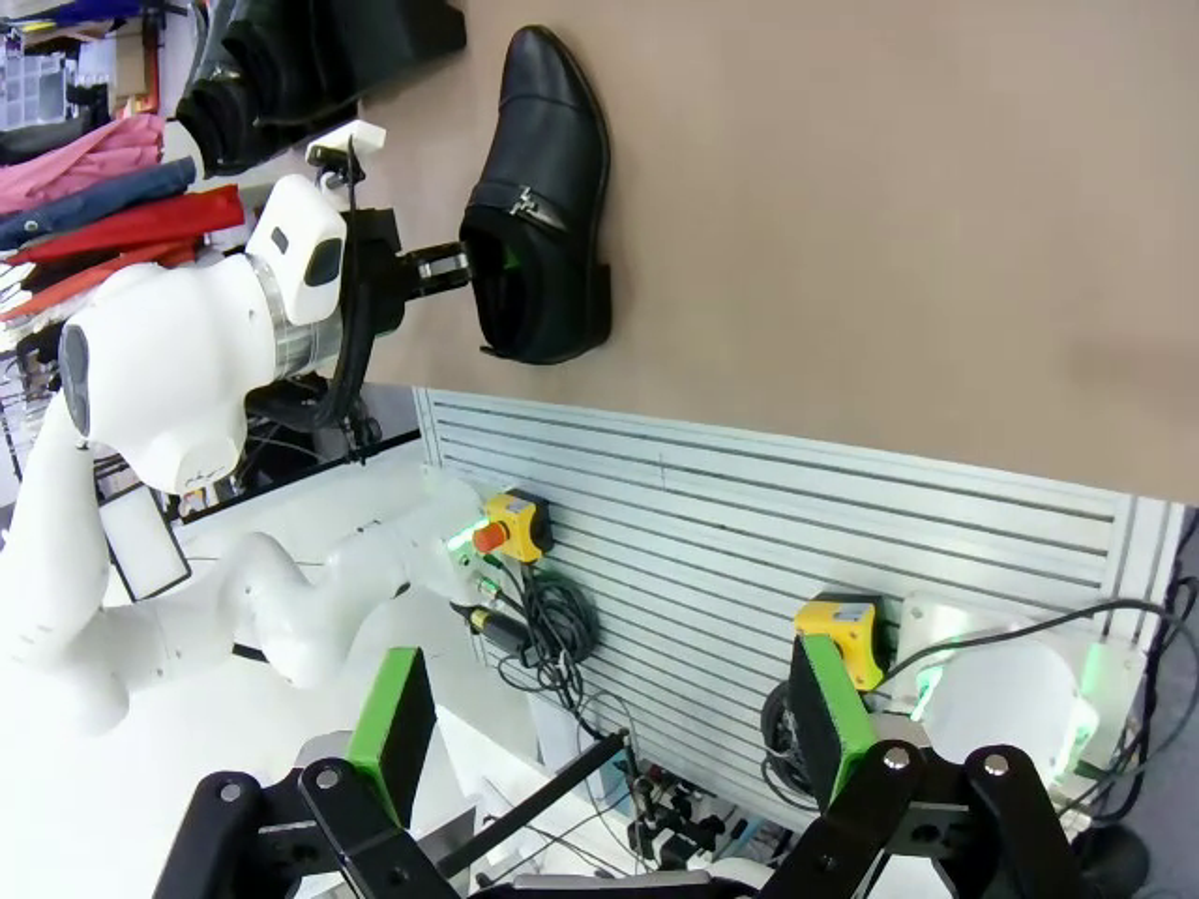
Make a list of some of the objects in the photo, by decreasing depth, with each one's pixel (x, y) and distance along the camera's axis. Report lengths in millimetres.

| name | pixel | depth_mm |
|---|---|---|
| dark blue folded cloth | [169, 180] | 1583 |
| pink folded cloth | [128, 145] | 1514 |
| black leather shoe | [529, 229] | 470 |

